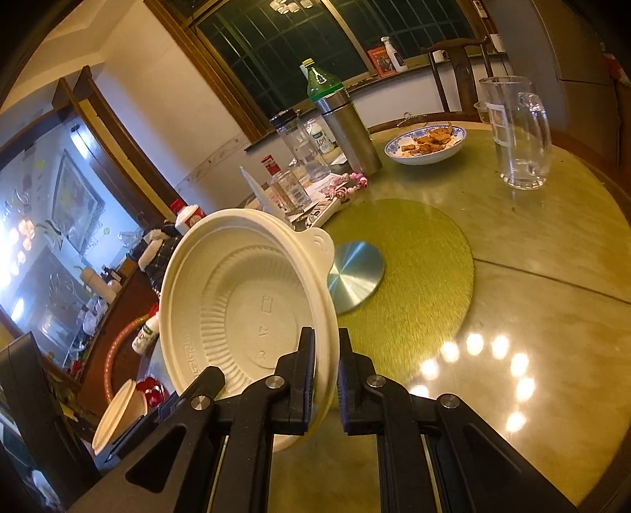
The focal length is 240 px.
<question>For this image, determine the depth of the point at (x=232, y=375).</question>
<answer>0.166 meters</answer>
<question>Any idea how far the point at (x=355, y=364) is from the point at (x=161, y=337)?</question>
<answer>0.150 meters</answer>
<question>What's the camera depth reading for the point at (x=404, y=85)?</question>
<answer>1.112 meters</answer>
